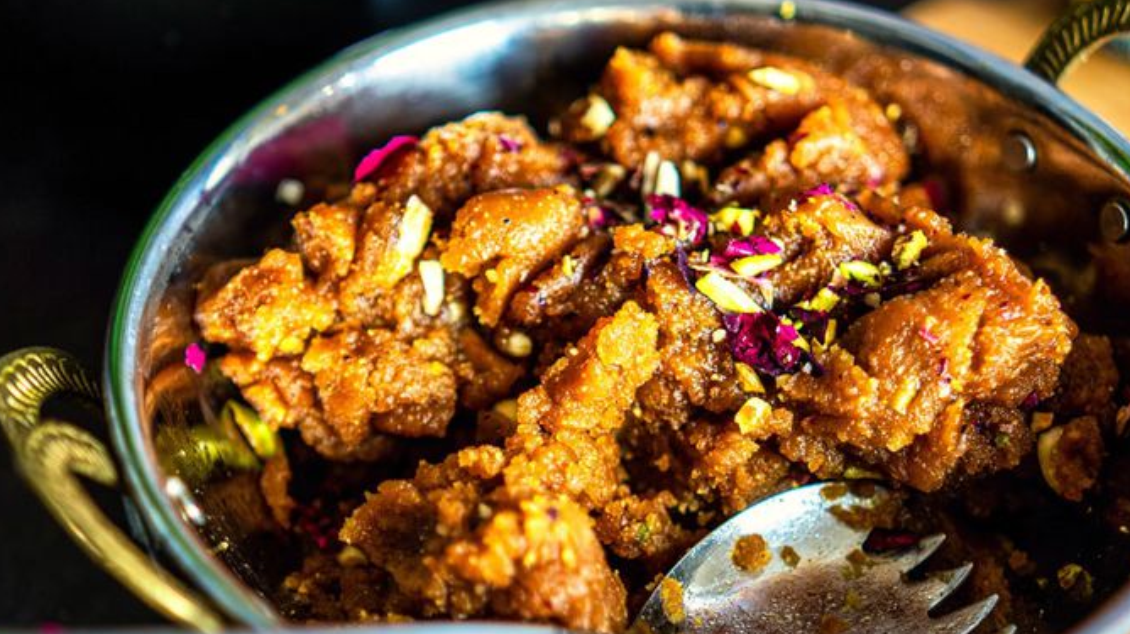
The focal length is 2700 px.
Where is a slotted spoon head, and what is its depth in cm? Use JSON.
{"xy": [811, 619], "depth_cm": 39.1}
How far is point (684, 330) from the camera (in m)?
0.392
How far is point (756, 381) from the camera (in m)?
0.393
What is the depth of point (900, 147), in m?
0.430
